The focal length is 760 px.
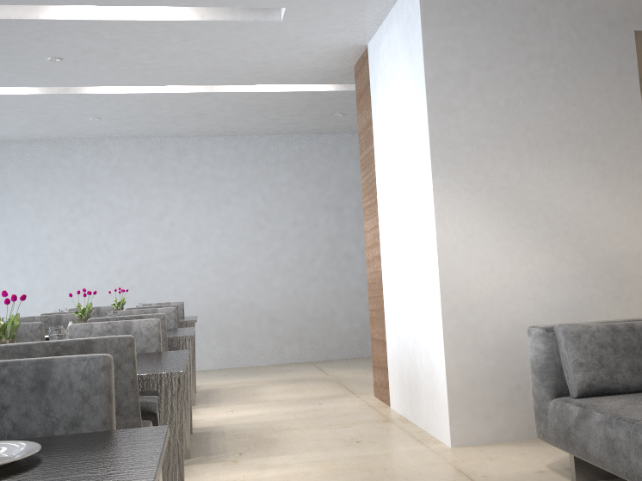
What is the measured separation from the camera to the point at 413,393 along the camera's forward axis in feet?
14.9

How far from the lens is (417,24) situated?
405 cm

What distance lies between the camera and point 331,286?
8429 mm

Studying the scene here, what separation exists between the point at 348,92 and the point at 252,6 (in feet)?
7.57

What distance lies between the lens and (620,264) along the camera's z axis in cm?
408

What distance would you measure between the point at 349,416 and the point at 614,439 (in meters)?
2.46

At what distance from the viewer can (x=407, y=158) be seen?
4.40 m

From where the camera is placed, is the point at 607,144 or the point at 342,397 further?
the point at 342,397

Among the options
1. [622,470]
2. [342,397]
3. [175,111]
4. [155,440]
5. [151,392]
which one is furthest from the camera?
[175,111]

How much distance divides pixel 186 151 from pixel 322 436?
4.66 meters

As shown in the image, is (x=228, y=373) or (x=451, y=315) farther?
(x=228, y=373)

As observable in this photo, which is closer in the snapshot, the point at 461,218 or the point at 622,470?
the point at 622,470

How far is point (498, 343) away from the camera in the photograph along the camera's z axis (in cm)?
395

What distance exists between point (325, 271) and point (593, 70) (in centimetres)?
472

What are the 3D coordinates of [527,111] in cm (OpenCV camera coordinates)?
(112, -70, 405)

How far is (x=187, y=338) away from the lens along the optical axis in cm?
403

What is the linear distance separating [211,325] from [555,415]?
550 cm

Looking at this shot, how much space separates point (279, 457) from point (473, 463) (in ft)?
3.27

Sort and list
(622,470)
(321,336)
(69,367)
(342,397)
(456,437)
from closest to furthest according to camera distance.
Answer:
(69,367) < (622,470) < (456,437) < (342,397) < (321,336)

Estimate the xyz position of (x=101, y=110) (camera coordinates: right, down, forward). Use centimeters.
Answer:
(-197, -117, 686)

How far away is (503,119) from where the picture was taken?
4030 mm

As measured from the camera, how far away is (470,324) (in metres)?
3.94

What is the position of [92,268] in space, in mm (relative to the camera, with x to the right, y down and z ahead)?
(-2377, 281, 8066)
